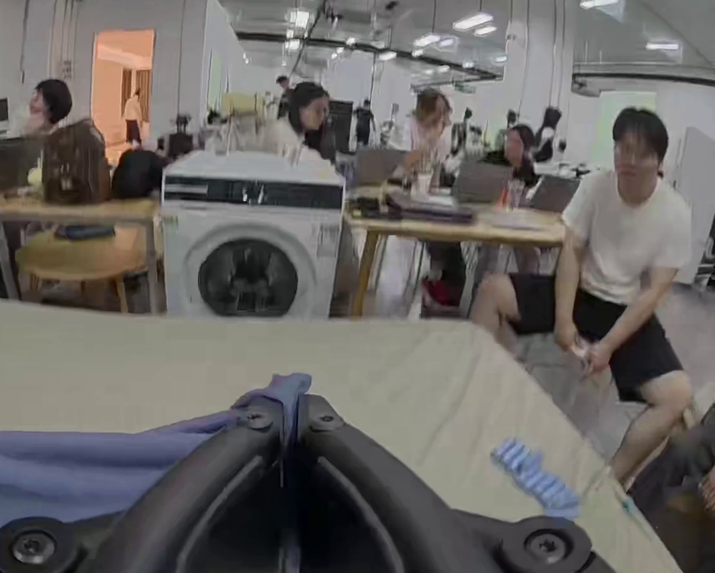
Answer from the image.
(1) How far into the scene is pixel (282, 507), counting from the camera (inches)?
Solution: about 3.6 in
(2) What's the depth to pixel (288, 258) (inches)?
Solution: about 47.0 in
(3) I want to know how far pixel (252, 296) is from the camera. In inches, please.
Solution: about 49.1 in
(4) By what amount is pixel (270, 33) deeper than pixel (335, 205) (inches)?
Solution: about 183.5 in
(5) From this vantage point, how far off is pixel (498, 289) (inches)?
Solution: about 52.4 in
(6) Pixel (485, 456): less than 10 in from camera?
Solution: no
